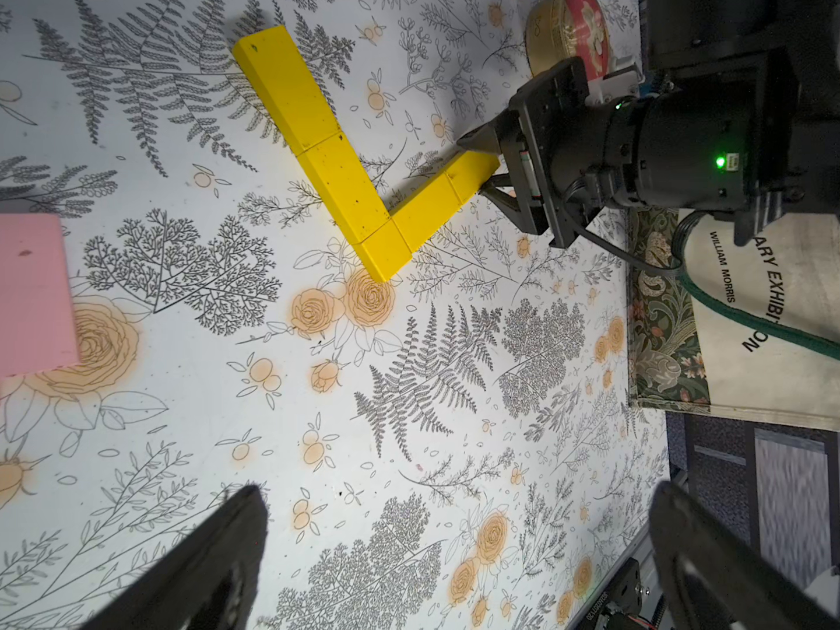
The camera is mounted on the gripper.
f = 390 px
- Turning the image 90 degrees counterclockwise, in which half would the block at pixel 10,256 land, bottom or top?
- bottom
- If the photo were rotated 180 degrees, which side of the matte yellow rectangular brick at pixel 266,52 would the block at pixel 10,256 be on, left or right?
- right
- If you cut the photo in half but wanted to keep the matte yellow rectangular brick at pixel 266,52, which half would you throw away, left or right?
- right
